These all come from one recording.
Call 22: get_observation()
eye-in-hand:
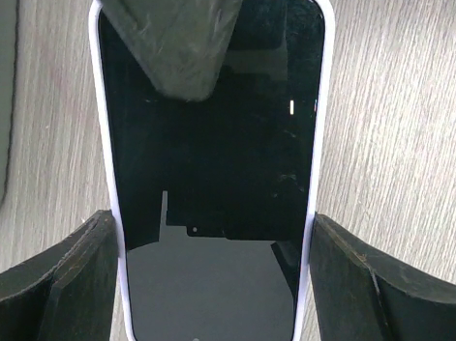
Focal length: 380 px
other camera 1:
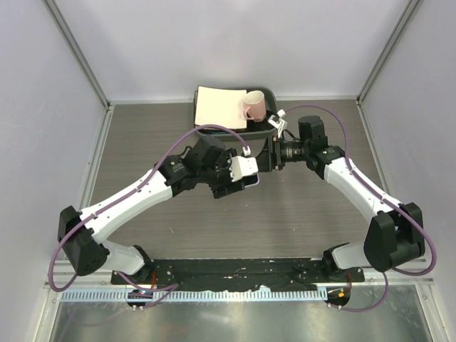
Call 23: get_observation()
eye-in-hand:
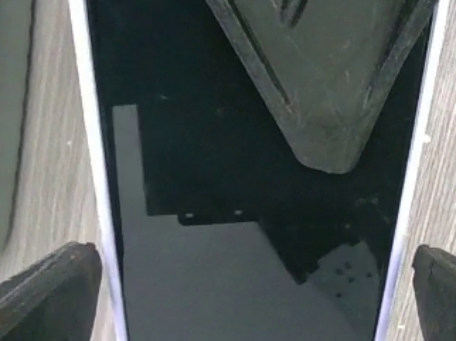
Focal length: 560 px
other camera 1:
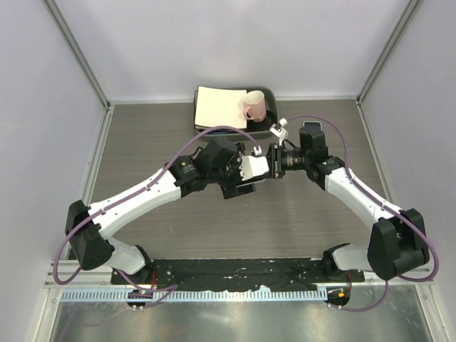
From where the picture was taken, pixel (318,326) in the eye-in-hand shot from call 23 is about 14.8 cm away.
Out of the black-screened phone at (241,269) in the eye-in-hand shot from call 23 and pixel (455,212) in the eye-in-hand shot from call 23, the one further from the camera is pixel (455,212) in the eye-in-hand shot from call 23.
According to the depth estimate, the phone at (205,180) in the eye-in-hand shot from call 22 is 13.3 cm from the camera.
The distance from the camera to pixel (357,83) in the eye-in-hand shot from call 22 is 30.6 cm.
